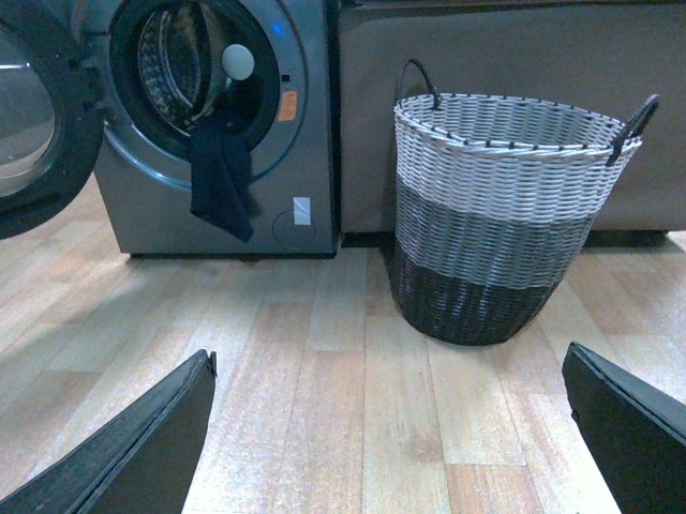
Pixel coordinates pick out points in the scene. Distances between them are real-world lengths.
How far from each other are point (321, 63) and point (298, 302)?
0.533 meters

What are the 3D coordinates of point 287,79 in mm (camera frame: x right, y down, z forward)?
(-119, -393, 914)

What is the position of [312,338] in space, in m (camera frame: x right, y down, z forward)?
(-0.067, 0.166, 0.923)

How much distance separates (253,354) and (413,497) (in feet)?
1.387

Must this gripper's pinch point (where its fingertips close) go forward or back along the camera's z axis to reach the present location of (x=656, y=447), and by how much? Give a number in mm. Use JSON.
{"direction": "back", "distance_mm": 25}

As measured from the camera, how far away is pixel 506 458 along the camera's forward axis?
665 mm

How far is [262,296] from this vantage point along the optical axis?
3.420 feet

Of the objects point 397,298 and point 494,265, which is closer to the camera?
point 494,265

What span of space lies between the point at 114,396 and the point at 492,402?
2.287 ft

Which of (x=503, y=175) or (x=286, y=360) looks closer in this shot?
(x=503, y=175)

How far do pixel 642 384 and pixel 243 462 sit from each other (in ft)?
2.256

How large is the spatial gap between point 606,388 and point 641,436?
0.010 metres

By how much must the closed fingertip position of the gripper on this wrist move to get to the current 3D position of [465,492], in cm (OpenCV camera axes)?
(17.1, 31.4, 51.8)

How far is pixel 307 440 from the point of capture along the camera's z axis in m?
0.702

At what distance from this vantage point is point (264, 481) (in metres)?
0.639

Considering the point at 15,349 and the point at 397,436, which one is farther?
the point at 15,349

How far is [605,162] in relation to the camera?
659 millimetres

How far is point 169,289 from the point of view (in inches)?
42.00

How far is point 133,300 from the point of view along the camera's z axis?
103.4cm

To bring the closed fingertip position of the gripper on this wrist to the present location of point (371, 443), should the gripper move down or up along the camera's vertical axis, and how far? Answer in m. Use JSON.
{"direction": "down", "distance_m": 0.275}

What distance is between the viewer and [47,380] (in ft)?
2.713

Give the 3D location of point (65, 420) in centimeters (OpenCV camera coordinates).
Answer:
(-48.8, 27.9, 74.3)

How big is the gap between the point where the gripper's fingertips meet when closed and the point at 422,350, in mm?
810

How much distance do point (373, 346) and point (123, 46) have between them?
80.7 cm

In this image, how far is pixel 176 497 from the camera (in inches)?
3.30
